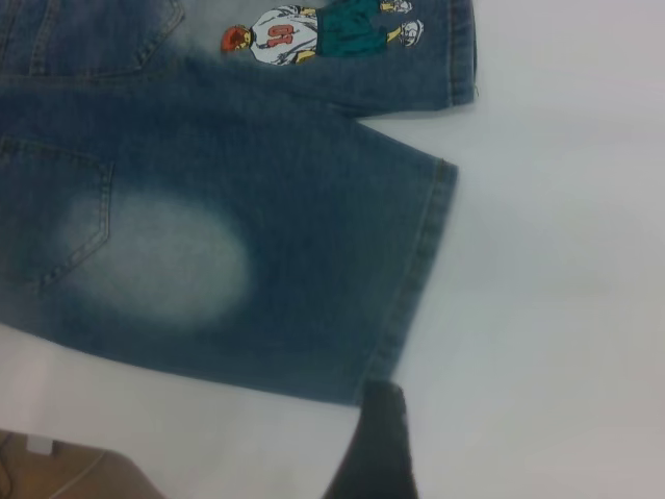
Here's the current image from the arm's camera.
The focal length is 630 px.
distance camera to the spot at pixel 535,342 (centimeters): 40.0
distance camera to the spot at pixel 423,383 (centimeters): 40.3
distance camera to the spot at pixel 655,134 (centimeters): 43.5
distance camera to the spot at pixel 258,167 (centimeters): 47.8
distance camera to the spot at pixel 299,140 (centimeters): 47.9
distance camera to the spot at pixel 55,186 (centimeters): 50.8
